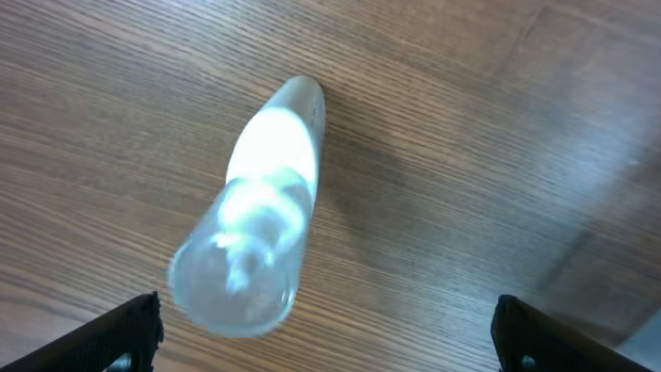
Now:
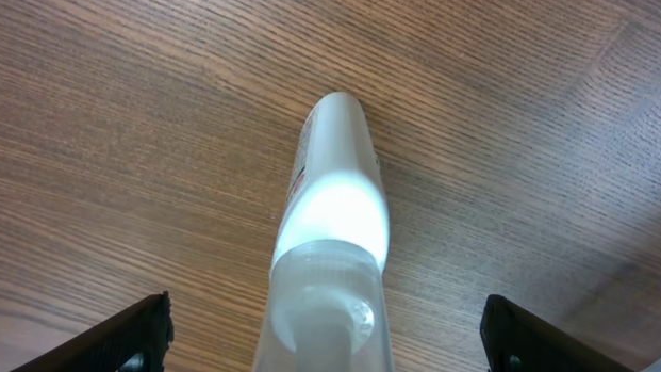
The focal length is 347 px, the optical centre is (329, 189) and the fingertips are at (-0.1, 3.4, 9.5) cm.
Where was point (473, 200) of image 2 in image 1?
[430, 173]
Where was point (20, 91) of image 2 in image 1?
[37, 89]
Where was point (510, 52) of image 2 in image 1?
[444, 37]
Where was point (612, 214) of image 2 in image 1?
[560, 183]
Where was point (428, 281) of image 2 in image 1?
[399, 256]
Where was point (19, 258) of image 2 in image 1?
[30, 244]
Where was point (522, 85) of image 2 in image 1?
[459, 65]
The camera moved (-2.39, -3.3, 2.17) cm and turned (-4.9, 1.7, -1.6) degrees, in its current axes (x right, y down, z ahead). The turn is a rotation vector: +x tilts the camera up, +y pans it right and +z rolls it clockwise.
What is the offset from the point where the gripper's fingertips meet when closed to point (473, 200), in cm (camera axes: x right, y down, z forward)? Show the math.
Same point in image 1: (430, 173)
Lens distortion: small
Without the rotation = (430, 173) rotated by (4.9, -1.7, 1.6) degrees = (420, 146)
Disparity in y = 146 - 200 = -54 px
Pixels from centre = 146 - 189 = -43 px
Depth = (focal length · move down - pixels from centre · move ahead) / disparity = (347 · (-3.3) - (-43) · 2.17) / (-54) = (-1145.1 - (-93.31)) / (-54) = -1051.79 / (-54) = 19.5 cm
Right of the camera = (x - centre x) · depth / focal length = (473 - 329) · 19.5 / 347 = 8.1 cm
Down from the camera = (y - centre y) · depth / focal length = (200 - 189) · 19.5 / 347 = 0.6 cm
Offset = (right, down, depth) - fingertips = (8.1, 0.6, 19.5) - (-0.1, 3.4, 9.5) = (8.2, -2.8, 10.0) cm
Between the fingers? no
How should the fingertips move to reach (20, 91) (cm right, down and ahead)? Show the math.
Same point in image 1: (37, 89)
Lens distortion: small
Without the rotation = (37, 89) rotated by (4.9, -1.7, 1.6) degrees = (13, 44)
Disparity in y = 44 - 91 = -47 px
Pixels from centre = 44 - 189 = -145 px
Depth = (focal length · move down - pixels from centre · move ahead) / disparity = (347 · (-3.3) - (-145) · 2.17) / (-47) = (-1145.1 - (-314.65)) / (-47) = -830.45 / (-47) = 17.7 cm
Right of the camera ≈ -15.9 cm
Down from the camera ≈ -5.1 cm
Offset = (right, down, depth) - fingertips = (-15.9, -5.1, 17.7) - (-0.1, 3.4, 9.5) = (-15.8, -8.5, 8.2) cm
Between the fingers? no
